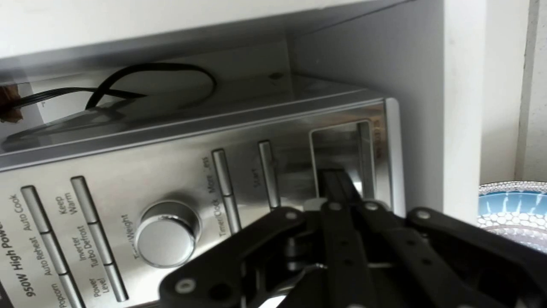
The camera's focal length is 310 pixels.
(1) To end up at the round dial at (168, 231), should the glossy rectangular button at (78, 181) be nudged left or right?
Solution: Right.
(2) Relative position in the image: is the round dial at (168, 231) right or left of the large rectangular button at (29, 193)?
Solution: Right.
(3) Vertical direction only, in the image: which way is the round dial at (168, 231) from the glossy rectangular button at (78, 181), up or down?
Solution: Down.
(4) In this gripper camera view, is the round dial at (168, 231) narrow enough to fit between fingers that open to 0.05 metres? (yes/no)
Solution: Yes.
